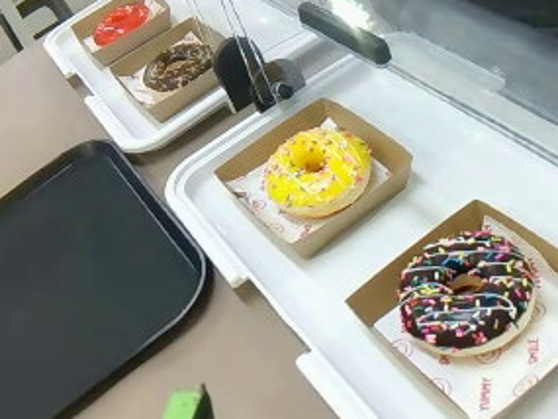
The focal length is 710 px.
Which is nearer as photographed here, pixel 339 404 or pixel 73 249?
pixel 339 404

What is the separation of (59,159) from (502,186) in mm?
512

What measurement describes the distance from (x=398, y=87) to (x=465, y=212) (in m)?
0.224

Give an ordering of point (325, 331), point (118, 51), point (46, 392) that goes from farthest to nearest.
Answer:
point (118, 51), point (46, 392), point (325, 331)

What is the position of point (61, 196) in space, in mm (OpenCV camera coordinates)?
(-246, -13, 773)

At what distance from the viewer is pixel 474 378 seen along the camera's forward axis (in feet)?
1.397

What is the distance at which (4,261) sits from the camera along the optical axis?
0.735 meters

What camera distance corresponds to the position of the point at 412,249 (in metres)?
0.493

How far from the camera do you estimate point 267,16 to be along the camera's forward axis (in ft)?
2.171

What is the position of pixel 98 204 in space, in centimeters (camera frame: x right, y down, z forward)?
(-19.1, -0.4, 73.4)

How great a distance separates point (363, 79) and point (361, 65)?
1.4cm

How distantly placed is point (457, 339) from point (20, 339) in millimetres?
418

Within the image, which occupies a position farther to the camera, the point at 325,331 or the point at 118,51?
the point at 118,51

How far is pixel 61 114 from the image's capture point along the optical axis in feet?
2.949

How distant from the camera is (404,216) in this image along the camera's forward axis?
1.837 feet

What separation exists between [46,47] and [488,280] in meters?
0.820

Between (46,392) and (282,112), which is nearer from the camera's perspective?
(46,392)

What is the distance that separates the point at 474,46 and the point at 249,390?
0.292 m

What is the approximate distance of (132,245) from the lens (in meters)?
0.669

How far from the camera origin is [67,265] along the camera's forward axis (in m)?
0.686

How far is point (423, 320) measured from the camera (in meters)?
0.452

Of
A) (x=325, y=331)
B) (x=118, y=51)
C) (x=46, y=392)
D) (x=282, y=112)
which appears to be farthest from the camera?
(x=118, y=51)

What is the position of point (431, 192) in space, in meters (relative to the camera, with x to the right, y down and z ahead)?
(0.124, -0.013, 0.568)
